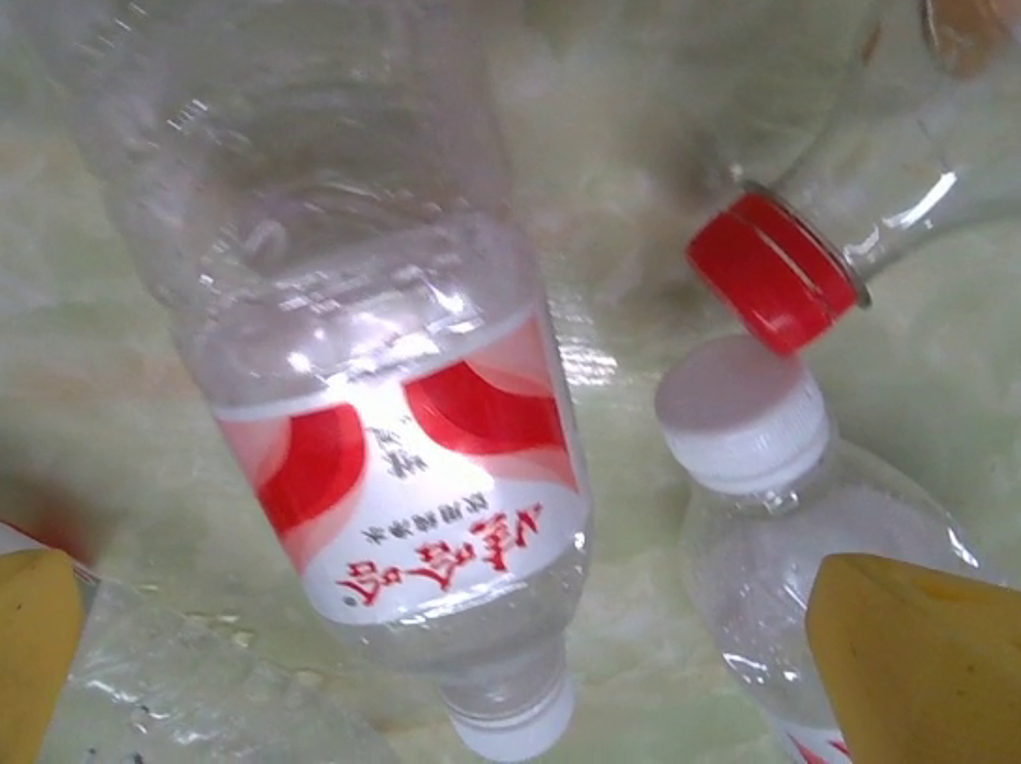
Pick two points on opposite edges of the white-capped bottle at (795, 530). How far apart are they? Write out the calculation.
True size ≈ 5.6 cm
Edge pixels: (705, 617), (874, 455)
Apparent size = √((874 − 705)² + (617 − 455)²) = 234 px
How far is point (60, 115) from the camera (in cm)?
14.9
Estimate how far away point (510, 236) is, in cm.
12.0
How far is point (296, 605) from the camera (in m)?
0.21
